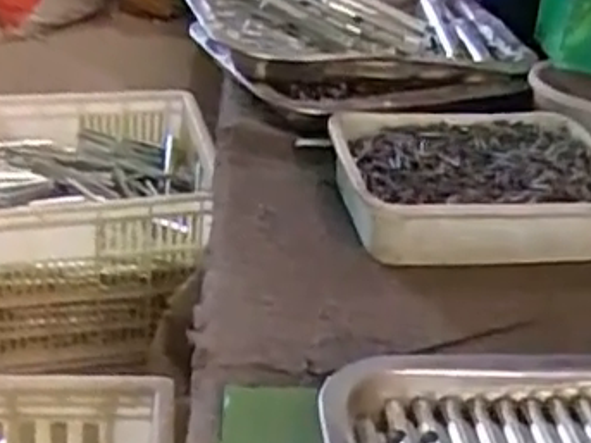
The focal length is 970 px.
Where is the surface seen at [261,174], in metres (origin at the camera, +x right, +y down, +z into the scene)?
(-0.022, -0.030, 0.625)

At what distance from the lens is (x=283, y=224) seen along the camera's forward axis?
22.60 inches

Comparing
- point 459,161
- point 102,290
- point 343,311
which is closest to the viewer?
point 343,311

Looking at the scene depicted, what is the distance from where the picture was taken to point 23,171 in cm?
129.9

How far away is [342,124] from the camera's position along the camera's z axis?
640mm

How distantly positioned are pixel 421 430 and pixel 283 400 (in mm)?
68

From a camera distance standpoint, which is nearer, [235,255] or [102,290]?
[235,255]

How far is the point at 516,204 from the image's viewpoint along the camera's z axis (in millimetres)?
549

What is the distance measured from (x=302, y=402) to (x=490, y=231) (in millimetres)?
172

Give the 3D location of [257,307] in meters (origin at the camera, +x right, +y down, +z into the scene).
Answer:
(-0.020, 0.046, 0.517)

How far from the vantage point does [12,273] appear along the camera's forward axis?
115.7 cm

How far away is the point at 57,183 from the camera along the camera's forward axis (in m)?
1.272

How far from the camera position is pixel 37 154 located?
51.41 inches

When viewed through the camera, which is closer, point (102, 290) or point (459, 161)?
point (459, 161)

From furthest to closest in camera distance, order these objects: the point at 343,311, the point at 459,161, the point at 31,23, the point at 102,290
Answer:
the point at 31,23
the point at 102,290
the point at 459,161
the point at 343,311

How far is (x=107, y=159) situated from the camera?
131.7cm

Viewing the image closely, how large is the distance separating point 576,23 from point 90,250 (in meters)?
0.680

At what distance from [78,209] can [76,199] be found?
67mm

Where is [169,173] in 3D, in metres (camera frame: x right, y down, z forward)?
(-0.175, -0.067, 1.346)

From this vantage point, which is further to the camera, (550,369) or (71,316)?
(71,316)

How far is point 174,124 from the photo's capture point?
1.373 meters

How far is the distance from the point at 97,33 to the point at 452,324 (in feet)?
4.926

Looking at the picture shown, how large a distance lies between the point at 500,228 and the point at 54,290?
0.757m
